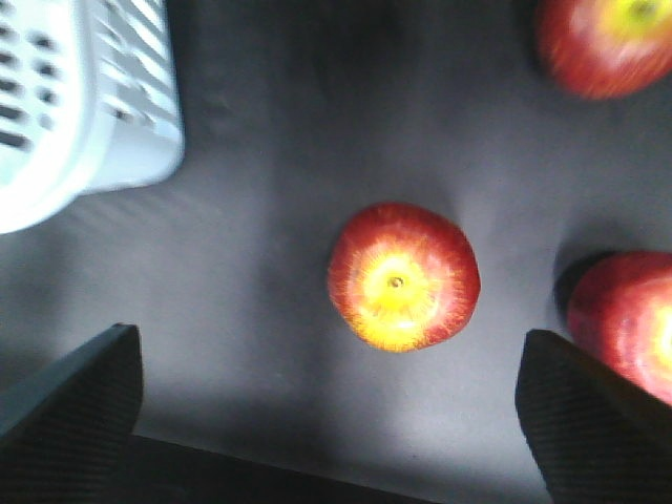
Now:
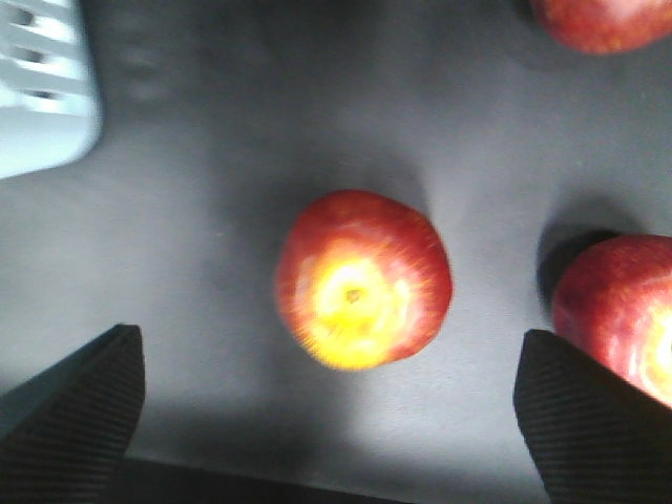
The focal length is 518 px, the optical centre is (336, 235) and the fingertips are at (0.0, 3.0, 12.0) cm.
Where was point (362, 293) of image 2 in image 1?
[403, 280]
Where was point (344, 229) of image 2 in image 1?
[388, 228]
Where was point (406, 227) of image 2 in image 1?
[441, 227]
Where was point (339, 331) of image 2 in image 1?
[383, 312]
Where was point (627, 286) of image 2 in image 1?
[632, 286]
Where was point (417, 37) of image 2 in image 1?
[447, 87]
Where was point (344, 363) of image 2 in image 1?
[387, 342]
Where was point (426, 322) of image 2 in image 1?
[457, 307]
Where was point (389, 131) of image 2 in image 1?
[425, 162]
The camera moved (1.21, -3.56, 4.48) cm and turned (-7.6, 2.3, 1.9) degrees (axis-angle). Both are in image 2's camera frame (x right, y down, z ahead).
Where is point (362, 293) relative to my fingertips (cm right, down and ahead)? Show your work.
Match in image 1: (403, 280)
Lens distortion: small
Without the rotation = (403, 280) rotated by (7.6, -2.3, -1.9) degrees = (382, 209)
Disparity in y = 209 - 293 = -84 px
Pixels from centre = 209 - 235 = -26 px
Depth = (focal length · move down - pixels from centre · move ahead) / disparity = (518 · (-3.56) - (-26) · 4.48) / (-84) = (-1844.08 - (-116.48)) / (-84) = -1727.6 / (-84) = 20.6 cm
Right of the camera = (x - centre x) · depth / focal length = (362 - 336) · 20.6 / 518 = 1.0 cm
Down from the camera = (y - centre y) · depth / focal length = (293 - 235) · 20.6 / 518 = 2.3 cm
From the fingertips = (right, down, depth) - fingertips = (1.0, 2.3, 20.6) - (0.0, 3.0, 12.0) = (1.0, -0.7, 8.6) cm
Between the fingers? no
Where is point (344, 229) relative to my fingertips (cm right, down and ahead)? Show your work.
Match in image 1: (388, 228)
Lens distortion: small
Without the rotation = (388, 228) rotated by (7.6, -2.3, -1.9) degrees = (366, 157)
Disparity in y = 157 - 229 = -72 px
Pixels from centre = 157 - 235 = -78 px
Depth = (focal length · move down - pixels from centre · move ahead) / disparity = (518 · (-3.56) - (-78) · 4.48) / (-72) = (-1844.08 - (-349.44)) / (-72) = -1494.64 / (-72) = 20.8 cm
Right of the camera = (x - centre x) · depth / focal length = (344 - 336) · 20.8 / 518 = 0.3 cm
Down from the camera = (y - centre y) · depth / focal length = (229 - 235) · 20.8 / 518 = -0.2 cm
From the fingertips = (right, down, depth) - fingertips = (0.3, -0.2, 20.8) - (0.0, 3.0, 12.0) = (0.3, -3.2, 8.8) cm
Between the fingers? no
